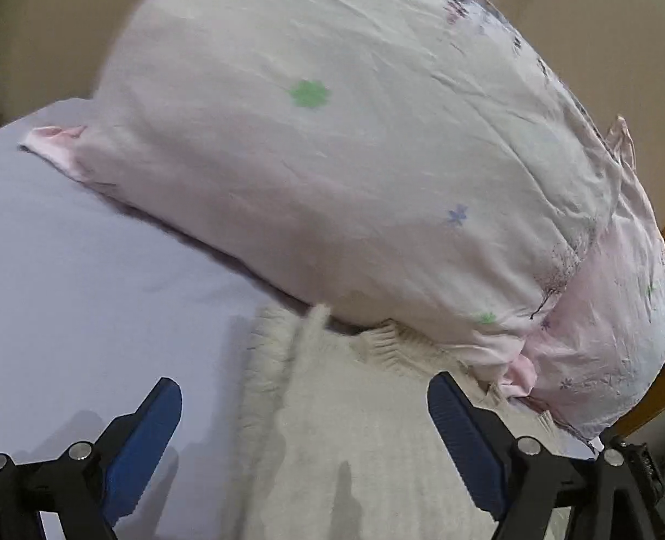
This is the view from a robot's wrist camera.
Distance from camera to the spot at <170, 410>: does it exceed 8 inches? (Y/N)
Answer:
N
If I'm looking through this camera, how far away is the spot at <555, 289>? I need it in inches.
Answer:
12.2 inches
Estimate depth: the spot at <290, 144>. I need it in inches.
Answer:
8.0 inches
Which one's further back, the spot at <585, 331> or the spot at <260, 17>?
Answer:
the spot at <585, 331>
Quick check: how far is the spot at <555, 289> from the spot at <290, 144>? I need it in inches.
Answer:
12.2 inches
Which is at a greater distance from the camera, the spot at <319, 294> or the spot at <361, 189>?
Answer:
the spot at <319, 294>
